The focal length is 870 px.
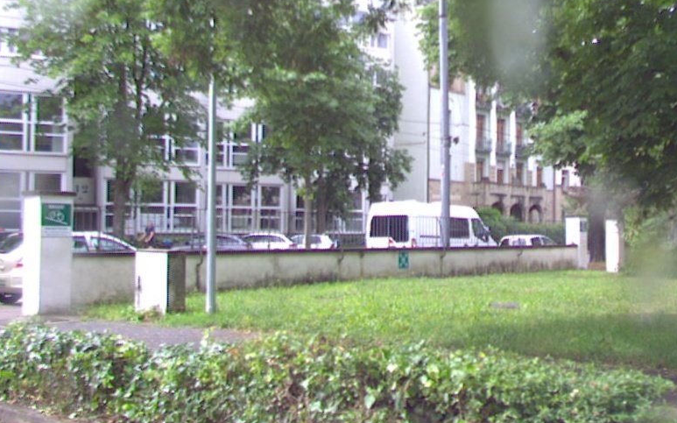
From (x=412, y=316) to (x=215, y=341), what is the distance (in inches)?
108

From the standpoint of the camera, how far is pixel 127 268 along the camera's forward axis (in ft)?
49.4

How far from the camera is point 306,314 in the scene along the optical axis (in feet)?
39.9

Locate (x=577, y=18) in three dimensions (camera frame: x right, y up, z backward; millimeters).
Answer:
(4191, 3269, -14908)

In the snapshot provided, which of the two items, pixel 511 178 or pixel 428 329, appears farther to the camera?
pixel 511 178

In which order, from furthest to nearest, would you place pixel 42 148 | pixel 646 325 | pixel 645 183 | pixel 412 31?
pixel 412 31 > pixel 42 148 > pixel 645 183 > pixel 646 325

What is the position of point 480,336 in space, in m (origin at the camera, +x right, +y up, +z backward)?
(1.54, -1.31, -9.31)

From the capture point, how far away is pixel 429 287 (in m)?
17.8

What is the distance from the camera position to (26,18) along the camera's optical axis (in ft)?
134

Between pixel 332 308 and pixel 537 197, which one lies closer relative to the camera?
pixel 332 308

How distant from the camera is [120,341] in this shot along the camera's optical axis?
10315mm

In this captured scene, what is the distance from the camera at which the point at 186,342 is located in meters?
9.86

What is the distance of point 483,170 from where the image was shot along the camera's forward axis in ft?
233

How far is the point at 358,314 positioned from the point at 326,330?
173 centimetres

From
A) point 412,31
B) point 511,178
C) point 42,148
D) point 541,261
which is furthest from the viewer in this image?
point 511,178

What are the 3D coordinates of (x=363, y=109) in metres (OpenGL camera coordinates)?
(0.72, 2.69, -23.94)

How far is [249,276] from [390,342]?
7854mm

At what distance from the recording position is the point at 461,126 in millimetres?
69069

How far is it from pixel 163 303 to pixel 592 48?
7470mm

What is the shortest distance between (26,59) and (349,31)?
29.0 m

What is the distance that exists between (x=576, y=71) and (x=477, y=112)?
188ft

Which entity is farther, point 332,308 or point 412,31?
point 412,31

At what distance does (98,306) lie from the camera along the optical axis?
1455 centimetres
